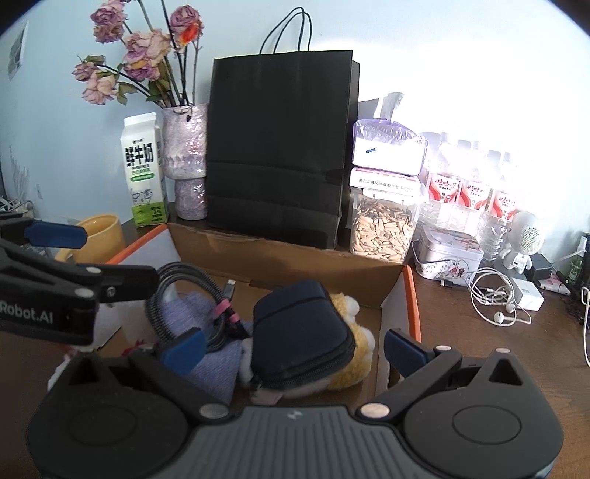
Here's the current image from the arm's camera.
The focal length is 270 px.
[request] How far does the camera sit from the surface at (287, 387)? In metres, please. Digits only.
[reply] 0.157
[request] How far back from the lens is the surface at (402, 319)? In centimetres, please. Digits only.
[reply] 24.8
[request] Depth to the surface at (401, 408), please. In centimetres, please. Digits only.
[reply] 5.6
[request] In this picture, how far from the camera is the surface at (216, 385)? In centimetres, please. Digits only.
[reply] 20.3
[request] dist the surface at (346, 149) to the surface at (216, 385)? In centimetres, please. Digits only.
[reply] 34.6
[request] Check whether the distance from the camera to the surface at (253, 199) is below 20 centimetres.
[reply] No
